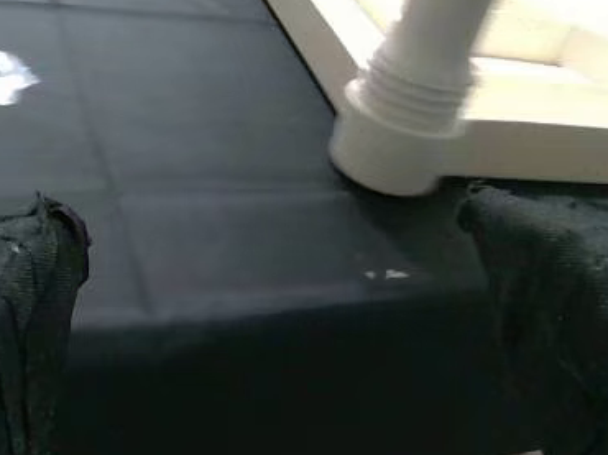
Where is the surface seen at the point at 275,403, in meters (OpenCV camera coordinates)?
(-0.011, 0.065, 0.259)

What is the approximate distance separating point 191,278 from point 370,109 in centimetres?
11.4

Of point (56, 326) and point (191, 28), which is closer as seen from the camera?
point (56, 326)

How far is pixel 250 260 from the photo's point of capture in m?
0.266

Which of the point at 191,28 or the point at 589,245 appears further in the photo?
the point at 191,28

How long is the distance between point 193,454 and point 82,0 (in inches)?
12.06

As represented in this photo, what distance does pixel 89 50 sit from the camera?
0.369m

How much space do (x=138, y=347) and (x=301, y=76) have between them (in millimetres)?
240

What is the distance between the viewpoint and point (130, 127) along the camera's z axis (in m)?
0.317

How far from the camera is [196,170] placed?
30.4cm

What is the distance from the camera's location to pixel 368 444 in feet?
0.968

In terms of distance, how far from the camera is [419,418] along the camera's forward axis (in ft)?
0.984

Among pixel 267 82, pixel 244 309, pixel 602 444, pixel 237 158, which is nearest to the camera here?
pixel 602 444

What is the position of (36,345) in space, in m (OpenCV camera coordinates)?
(-0.032, 0.014, 0.079)

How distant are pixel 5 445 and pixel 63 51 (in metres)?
0.329

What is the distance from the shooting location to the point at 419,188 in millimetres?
326

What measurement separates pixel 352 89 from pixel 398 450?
162 millimetres

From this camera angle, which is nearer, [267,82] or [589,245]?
[589,245]

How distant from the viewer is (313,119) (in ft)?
1.228

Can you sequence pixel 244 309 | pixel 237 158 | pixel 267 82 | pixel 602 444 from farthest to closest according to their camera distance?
pixel 267 82 > pixel 237 158 > pixel 244 309 > pixel 602 444

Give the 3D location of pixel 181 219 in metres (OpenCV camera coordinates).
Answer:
(-0.051, -0.003, 0.274)

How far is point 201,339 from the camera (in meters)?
0.233

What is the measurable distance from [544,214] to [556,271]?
0.011 m
